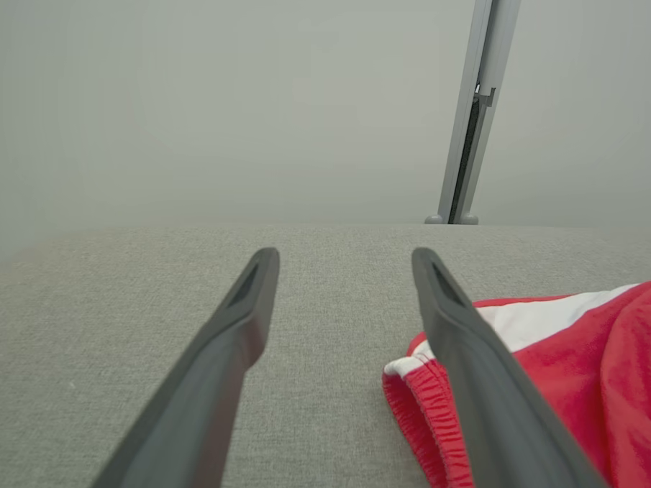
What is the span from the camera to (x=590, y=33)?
61.6 centimetres

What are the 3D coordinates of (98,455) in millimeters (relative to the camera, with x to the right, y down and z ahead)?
(-120, 112, 184)

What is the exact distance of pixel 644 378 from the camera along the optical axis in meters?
0.18

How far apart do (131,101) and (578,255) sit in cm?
78.8

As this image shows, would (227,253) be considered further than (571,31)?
No

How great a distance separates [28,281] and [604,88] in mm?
974

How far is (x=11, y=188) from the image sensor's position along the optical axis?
0.78m

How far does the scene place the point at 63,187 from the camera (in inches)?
30.79

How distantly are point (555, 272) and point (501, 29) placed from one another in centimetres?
52.6

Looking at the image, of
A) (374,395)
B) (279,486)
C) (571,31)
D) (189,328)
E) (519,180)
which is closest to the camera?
(279,486)

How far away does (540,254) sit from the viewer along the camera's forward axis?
371 mm

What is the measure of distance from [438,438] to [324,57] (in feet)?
2.19

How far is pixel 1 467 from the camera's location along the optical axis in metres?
0.18

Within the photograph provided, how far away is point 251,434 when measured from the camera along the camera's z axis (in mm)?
193

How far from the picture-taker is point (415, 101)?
68.8cm

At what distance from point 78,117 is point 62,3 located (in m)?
0.19

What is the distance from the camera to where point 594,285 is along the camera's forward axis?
31.1 cm

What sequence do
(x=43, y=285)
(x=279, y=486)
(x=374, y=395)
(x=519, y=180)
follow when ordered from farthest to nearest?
(x=519, y=180) > (x=43, y=285) > (x=374, y=395) > (x=279, y=486)

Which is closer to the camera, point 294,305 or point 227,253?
point 294,305

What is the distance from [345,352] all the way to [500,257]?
0.730 feet

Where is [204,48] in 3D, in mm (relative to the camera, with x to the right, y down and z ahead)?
(-217, -353, 654)

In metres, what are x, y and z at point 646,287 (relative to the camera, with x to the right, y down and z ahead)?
(0.251, 0.034, 0.244)

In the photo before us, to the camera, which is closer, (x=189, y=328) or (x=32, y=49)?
(x=189, y=328)
